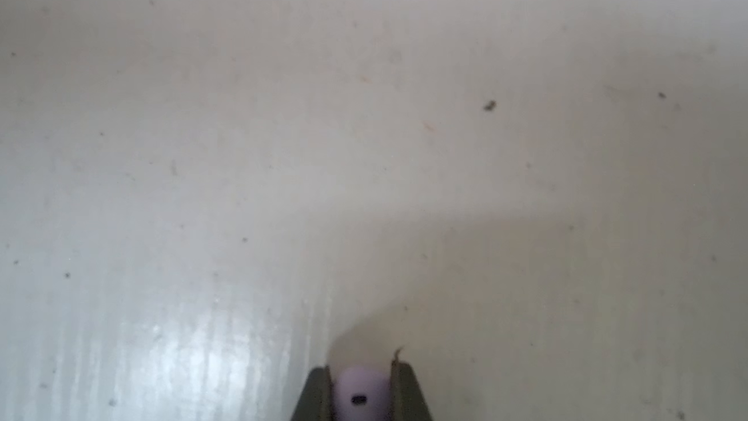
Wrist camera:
- How far are the fingers' ends from the lilac earbud at pixel (358, 401)? Report lengths in centimeters.
- 0.3 cm.
